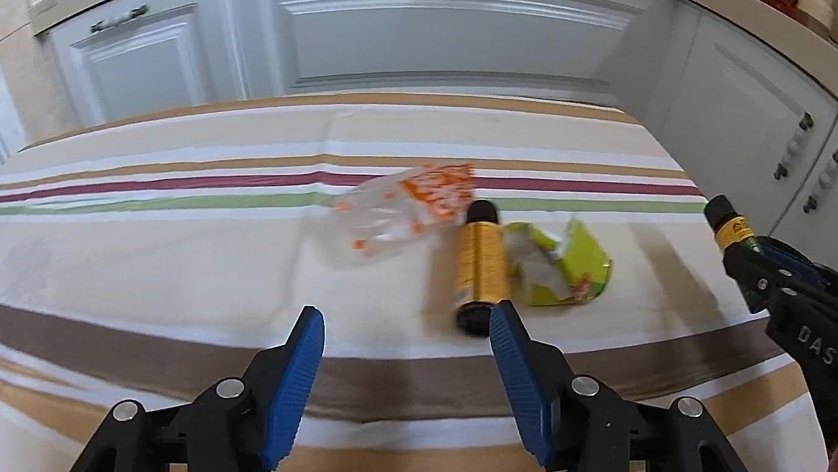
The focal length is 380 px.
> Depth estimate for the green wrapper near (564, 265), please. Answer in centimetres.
approximately 15 centimetres
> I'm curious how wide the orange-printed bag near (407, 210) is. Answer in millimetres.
approximately 33 millimetres
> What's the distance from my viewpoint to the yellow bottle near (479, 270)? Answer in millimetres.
approximately 158 millimetres
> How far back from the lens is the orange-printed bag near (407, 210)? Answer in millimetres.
approximately 182 millimetres
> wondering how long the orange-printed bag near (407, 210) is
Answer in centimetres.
approximately 7 centimetres
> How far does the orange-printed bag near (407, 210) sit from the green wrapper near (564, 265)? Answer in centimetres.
approximately 8 centimetres
